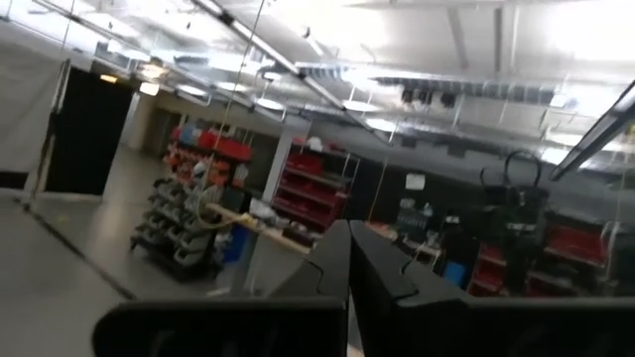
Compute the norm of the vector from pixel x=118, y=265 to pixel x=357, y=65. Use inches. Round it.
Best guess: 140 in.
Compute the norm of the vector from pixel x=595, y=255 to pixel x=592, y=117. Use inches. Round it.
Best guess: 66 in.
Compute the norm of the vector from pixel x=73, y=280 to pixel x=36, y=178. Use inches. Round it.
Best guess: 90 in.
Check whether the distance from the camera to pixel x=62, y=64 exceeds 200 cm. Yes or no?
Yes.
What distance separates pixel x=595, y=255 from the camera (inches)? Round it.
Pixel x=595, y=255 sits about 154 in away.
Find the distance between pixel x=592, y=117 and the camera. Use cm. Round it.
362 cm from the camera.
